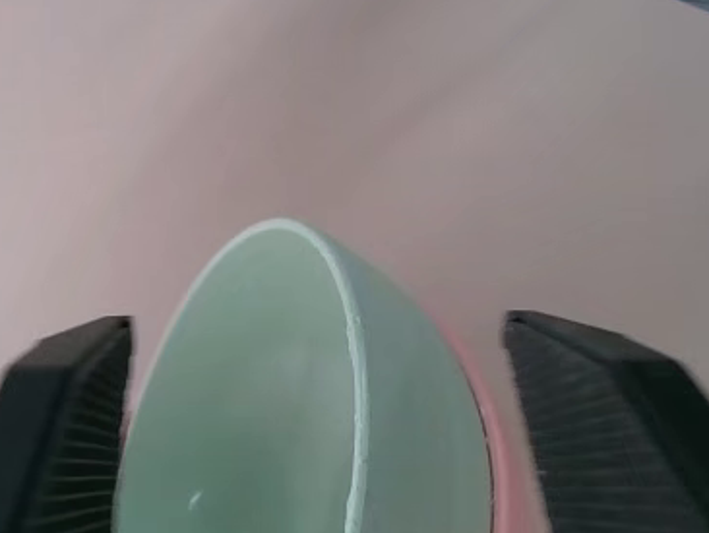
- In terms of depth, which comes first from the camera: the point at (200, 177) or the green bowl at (297, 522)?
= green bowl at (297, 522)
- What is the true 3D distance from the green bowl at (297, 522) to the point at (314, 190) in cm?
= 12.6
- Distance of the point at (314, 190) from the lens in cm?
= 29.5
- How far is the point at (219, 95) to the point at (279, 468) in cm?
= 19.0
- What distance separates the point at (246, 285) from the camera in cm?
= 21.5
- How much distance separates the camera from the point at (518, 386) in cm?
= 10.8
